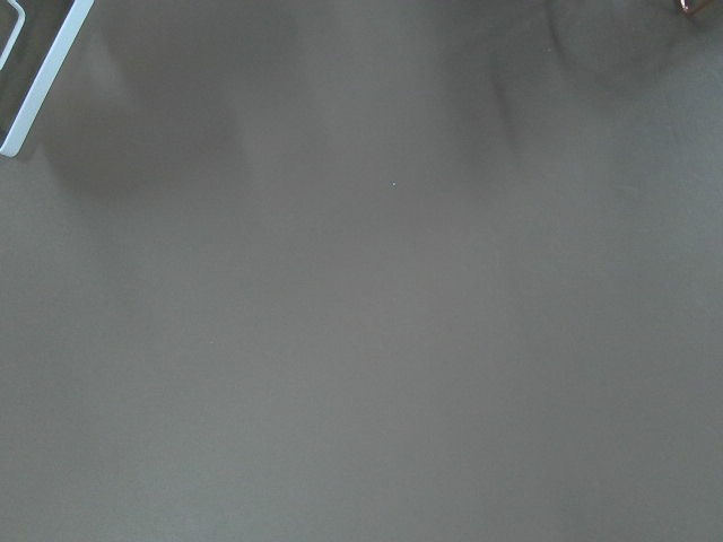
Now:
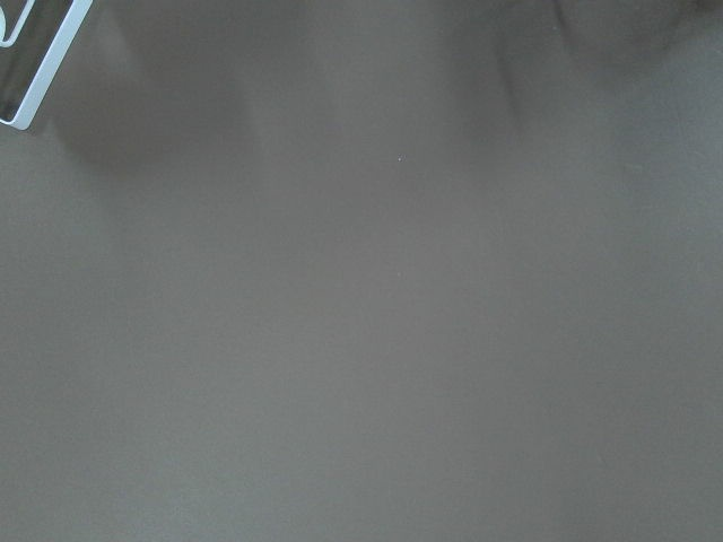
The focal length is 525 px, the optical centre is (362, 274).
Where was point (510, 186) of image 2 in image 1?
[505, 210]
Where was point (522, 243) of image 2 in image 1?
[518, 267]
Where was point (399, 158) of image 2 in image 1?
[393, 182]
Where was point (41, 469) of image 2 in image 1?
[33, 499]
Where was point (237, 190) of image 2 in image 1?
[230, 215]
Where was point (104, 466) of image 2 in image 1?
[97, 496]
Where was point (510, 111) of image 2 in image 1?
[505, 134]
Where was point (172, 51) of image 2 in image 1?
[163, 75]
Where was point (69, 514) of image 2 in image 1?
out of view
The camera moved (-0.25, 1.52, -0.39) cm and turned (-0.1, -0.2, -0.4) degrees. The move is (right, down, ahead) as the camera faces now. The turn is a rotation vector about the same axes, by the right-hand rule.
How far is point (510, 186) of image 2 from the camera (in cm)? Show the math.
Same point in image 1: (505, 210)
Lens distortion: small
Corrected for the turn = (505, 210) rotated by (0.1, 0.2, 0.4) degrees = (507, 210)
Parallax in y = 210 − 186 = 24 px
Pixels from centre = 210 − 274 = -64 px
Depth = (focal length × move down − pixels from centre × move ahead) ÷ parallax = (525 × 1.52 − (-64) × (-0.39)) ÷ 24 = (798 − 24.96) ÷ 24 = 773.04 ÷ 24 = 32.2 cm
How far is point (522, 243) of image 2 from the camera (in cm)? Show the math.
Same point in image 1: (518, 267)
Lens distortion: small
Corrected for the turn = (518, 267) rotated by (0.1, 0.2, 0.4) degrees = (520, 267)
Parallax in y = 267 − 243 = 24 px
Pixels from centre = 267 − 274 = -7 px
Depth = (focal length × move down − pixels from centre × move ahead) ÷ parallax = (525 × 1.52 − (-7) × (-0.39)) ÷ 24 = (798 − 2.73) ÷ 24 = 795.27 ÷ 24 = 33.1 cm
